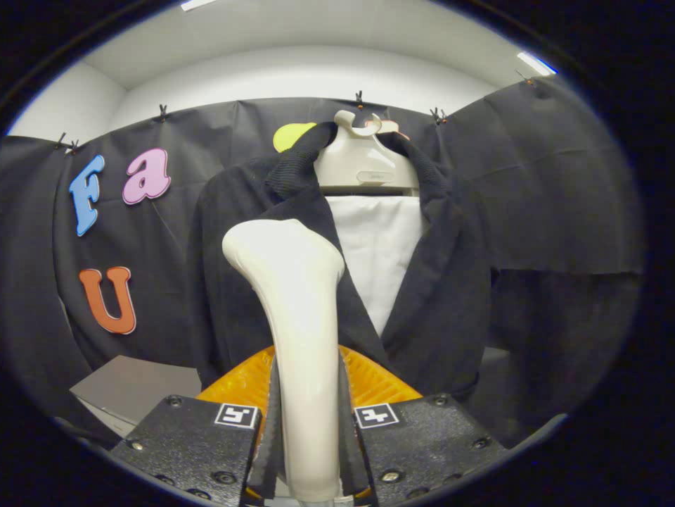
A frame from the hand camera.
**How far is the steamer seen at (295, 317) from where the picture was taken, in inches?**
~4.5 in

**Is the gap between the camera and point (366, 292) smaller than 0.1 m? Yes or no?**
No

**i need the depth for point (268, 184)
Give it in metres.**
~0.216 m

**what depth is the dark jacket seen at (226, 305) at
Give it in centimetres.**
~20.4 cm

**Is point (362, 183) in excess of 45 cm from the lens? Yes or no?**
No

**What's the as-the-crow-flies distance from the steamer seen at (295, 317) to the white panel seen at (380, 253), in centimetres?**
~14.5 cm

